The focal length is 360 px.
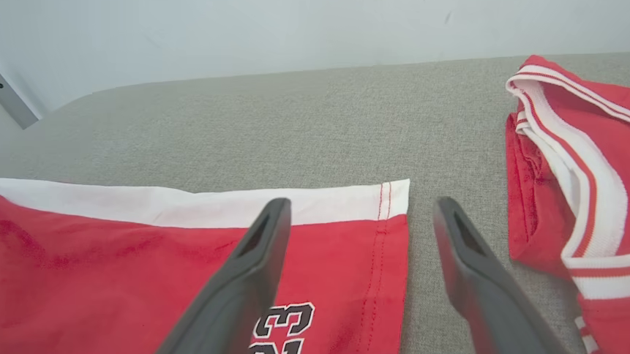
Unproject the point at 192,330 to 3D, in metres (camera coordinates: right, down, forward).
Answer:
(-0.022, 0.028, 0.069)

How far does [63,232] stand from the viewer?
0.791ft

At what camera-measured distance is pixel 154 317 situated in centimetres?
19.2

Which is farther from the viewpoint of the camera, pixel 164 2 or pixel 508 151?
pixel 164 2

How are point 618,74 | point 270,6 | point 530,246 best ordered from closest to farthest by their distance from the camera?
point 530,246 < point 618,74 < point 270,6

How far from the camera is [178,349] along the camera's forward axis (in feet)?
0.215

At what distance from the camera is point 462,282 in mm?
80

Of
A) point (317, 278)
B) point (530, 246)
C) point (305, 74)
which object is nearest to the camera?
point (530, 246)

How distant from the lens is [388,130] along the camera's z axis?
27.8cm

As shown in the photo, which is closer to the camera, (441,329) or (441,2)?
(441,329)

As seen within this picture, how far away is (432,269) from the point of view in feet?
0.588

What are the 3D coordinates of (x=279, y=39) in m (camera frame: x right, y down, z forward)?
(-0.060, -0.236, 0.628)

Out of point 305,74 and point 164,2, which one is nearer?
point 305,74

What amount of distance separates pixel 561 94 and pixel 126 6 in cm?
75.7

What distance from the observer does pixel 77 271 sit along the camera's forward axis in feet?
0.747

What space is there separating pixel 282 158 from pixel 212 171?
0.189ft

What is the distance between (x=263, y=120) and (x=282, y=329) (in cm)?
21.9

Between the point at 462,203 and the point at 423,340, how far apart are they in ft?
0.267

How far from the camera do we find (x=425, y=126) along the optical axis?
0.270 meters

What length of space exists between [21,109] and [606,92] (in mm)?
1214

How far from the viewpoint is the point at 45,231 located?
24.2 cm

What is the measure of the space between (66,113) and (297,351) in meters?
0.563

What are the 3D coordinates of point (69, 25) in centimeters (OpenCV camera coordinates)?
(-50.0, -31.2, 79.3)
